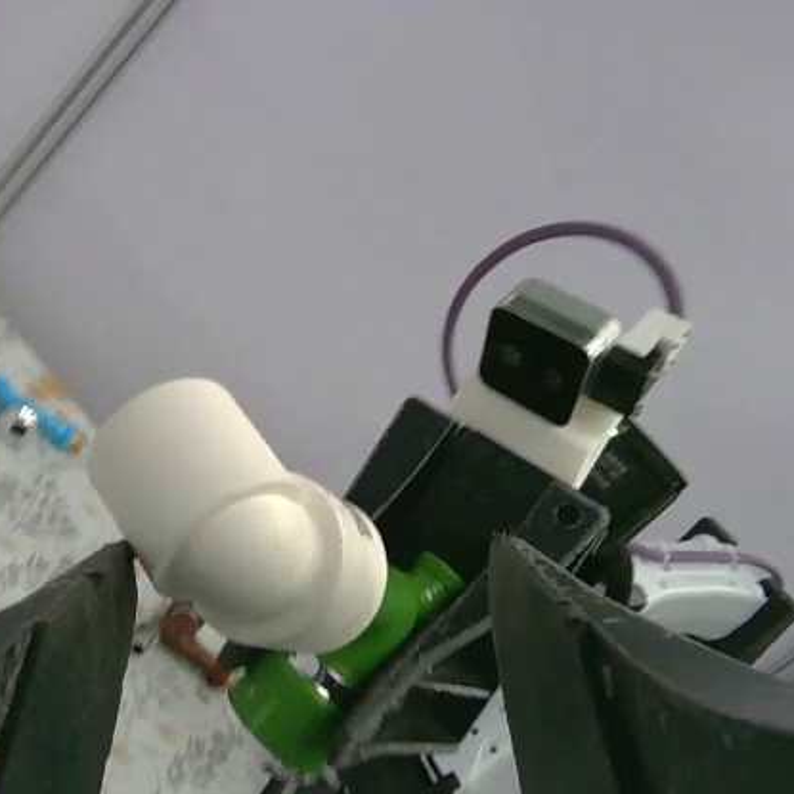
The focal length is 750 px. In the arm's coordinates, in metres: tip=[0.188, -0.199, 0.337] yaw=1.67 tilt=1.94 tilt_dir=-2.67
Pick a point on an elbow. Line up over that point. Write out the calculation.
Elbow: at (245, 513)
Going straight down, the gripper lands: below the image
Offset right in the image ≈ -0.018 m
Offset up in the image ≈ -0.008 m (measured parallel to the ground, though from here the point appears above the landing spot)
Image right, in the arm's axes = (cos(yaw), sin(yaw)) = (cos(1.67), sin(1.67)) = (-0.099, 0.995)
Image up, in the arm's axes = (-sin(yaw), cos(yaw)) = (-0.995, -0.099)
Move = offset right × image right + offset up × image up = -0.018 × (-0.099, 0.995) + (-0.008) × (-0.995, -0.099) = (0.010, -0.017) m
New position = tip + move = (0.188, -0.199) + (0.010, -0.017) = (0.198, -0.216) m
Length of the move = √(0.010² + (-0.017)²) = 0.01972 m
Lined up already (within 0.02 m)? 0.01972 < 0.02, so yes
